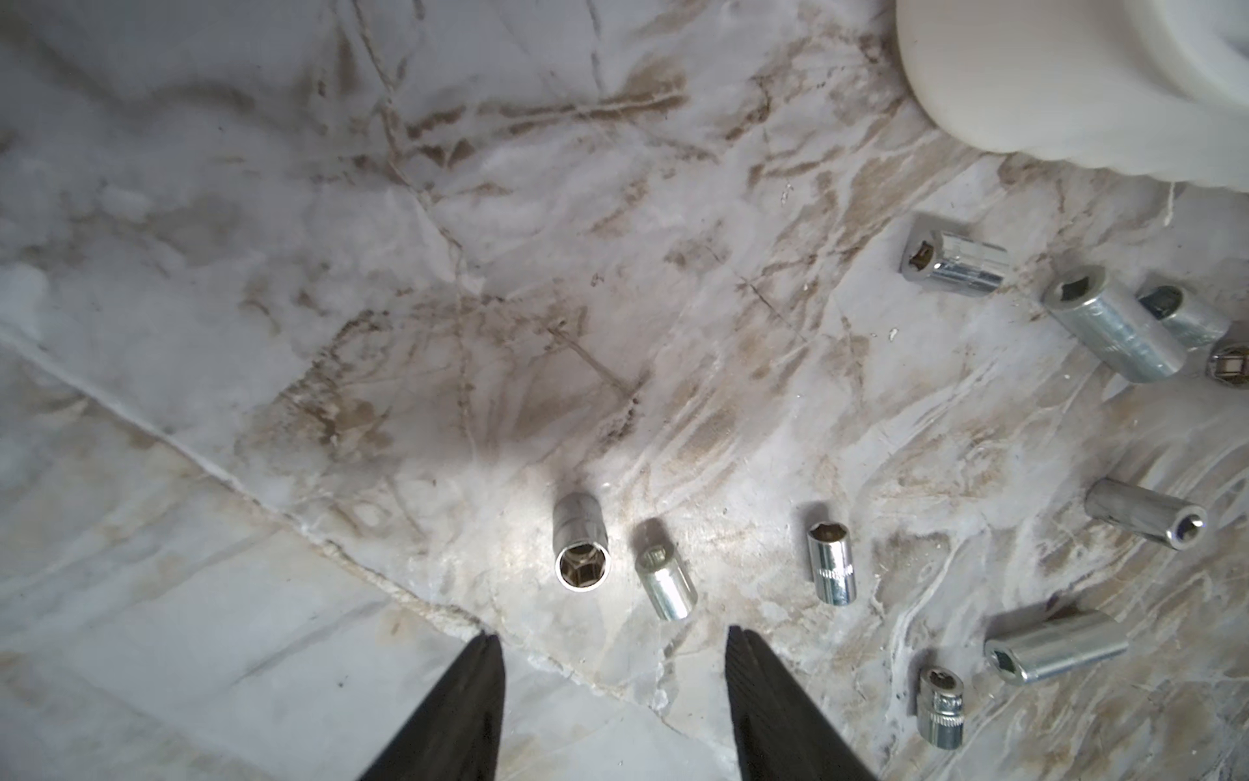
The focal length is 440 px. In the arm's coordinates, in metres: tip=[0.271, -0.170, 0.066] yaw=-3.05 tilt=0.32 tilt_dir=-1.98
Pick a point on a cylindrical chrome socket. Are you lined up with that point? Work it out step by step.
Cylindrical chrome socket: pixel (1112, 494)
Going straight down, the gripper lands at: (601, 575)
Error right in the picture ≈ 0.203 m
Error up in the picture ≈ 0.002 m
Picture right, in the arm's axes = (cos(yaw), sin(yaw)) = (cos(-3.05), sin(-3.05)) = (-0.996, -0.091)
Picture up, in the arm's axes = (-sin(yaw), cos(yaw)) = (0.091, -0.996)
Move = error right * picture right + error up * picture up = 0.203 * (-0.996, -0.091) + 0.002 * (0.091, -0.996) = (-0.202, -0.020) m
Goal = tip + move = (0.271, -0.170) + (-0.202, -0.020) = (0.069, -0.190) m
Distance to move = sqrt((-0.202)^2 + (-0.020)^2) = 0.203 m
Lined up (within 0.02 m)? 0.203 >= 0.02, so no
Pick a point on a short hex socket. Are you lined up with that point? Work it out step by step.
Short hex socket: pixel (826, 535)
Going straight down, the gripper lands at: (601, 575)
Error right in the picture ≈ 0.084 m
Error up in the picture ≈ -0.006 m (measured in the arm's xy plane; from this camera angle, the point appears above the landing spot)
Picture right, in the arm's axes = (cos(yaw), sin(yaw)) = (cos(-3.05), sin(-3.05)) = (-0.996, -0.091)
Picture up, in the arm's axes = (-sin(yaw), cos(yaw)) = (0.091, -0.996)
Move = error right * picture right + error up * picture up = 0.084 * (-0.996, -0.091) + (-0.006) * (0.091, -0.996) = (-0.084, -0.002) m
Goal = tip + move = (0.271, -0.170) + (-0.084, -0.002) = (0.187, -0.172) m
Distance to move = sqrt((-0.084)^2 + (-0.002)^2) = 0.084 m
Lined up (within 0.02 m)? 0.084 >= 0.02, so no
